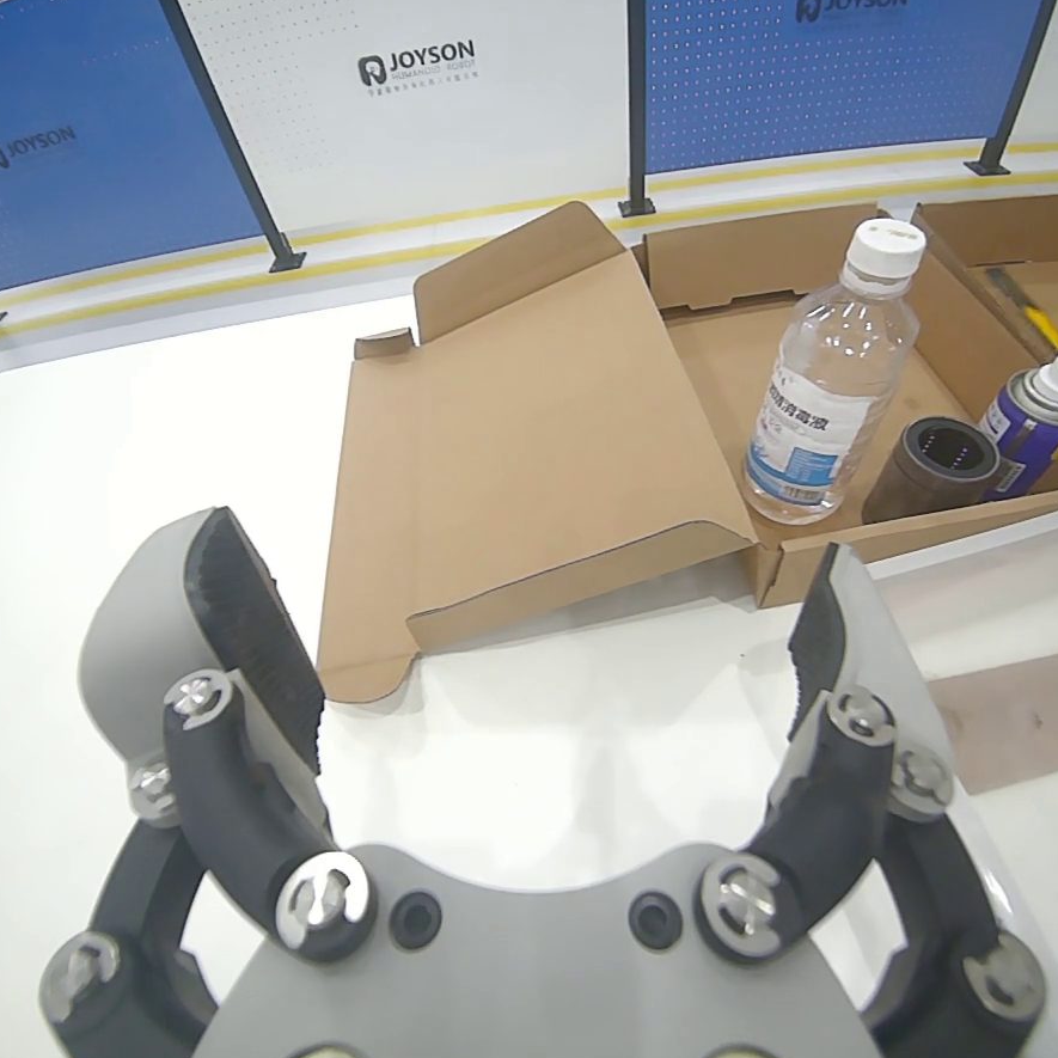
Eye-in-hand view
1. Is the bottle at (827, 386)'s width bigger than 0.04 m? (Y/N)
Y
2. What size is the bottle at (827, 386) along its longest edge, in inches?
7.2 in
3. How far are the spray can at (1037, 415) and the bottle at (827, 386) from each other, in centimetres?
11.6 cm
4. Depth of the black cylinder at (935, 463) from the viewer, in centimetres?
30.6 cm
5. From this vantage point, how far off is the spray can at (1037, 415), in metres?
0.289 m
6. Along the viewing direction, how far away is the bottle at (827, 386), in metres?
0.288 m
